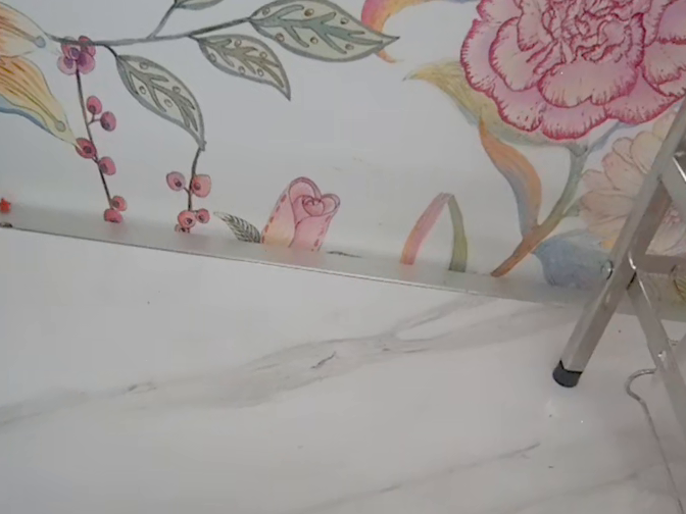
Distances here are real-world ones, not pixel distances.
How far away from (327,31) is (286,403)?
221mm

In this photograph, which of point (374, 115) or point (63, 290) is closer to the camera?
point (63, 290)

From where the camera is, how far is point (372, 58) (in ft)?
1.546

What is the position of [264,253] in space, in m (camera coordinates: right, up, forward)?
(-0.063, 0.000, 0.544)

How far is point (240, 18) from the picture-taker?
1.499 feet

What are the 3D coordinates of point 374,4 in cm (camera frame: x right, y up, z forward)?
(1.6, 13.9, 45.3)

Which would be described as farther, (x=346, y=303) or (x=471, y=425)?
(x=346, y=303)

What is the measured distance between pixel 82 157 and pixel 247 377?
21.1 centimetres

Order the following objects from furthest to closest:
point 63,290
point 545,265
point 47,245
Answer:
point 545,265 > point 47,245 > point 63,290

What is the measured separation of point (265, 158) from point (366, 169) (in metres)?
0.072

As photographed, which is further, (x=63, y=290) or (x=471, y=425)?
(x=63, y=290)

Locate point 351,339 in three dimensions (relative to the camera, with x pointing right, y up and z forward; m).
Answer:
(0.004, -0.052, 0.447)

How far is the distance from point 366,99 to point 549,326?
7.52 inches

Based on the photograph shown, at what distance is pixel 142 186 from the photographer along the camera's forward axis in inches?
20.32

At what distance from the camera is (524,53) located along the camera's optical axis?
471 millimetres

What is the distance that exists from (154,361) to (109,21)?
8.08 inches

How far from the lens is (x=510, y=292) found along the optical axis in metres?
0.539

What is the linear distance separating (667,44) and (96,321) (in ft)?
1.283

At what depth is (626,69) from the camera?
0.478m

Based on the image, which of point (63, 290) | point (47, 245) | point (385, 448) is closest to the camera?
point (385, 448)

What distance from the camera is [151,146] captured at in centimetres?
50.1

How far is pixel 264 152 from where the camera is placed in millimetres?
504

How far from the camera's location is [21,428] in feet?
1.157
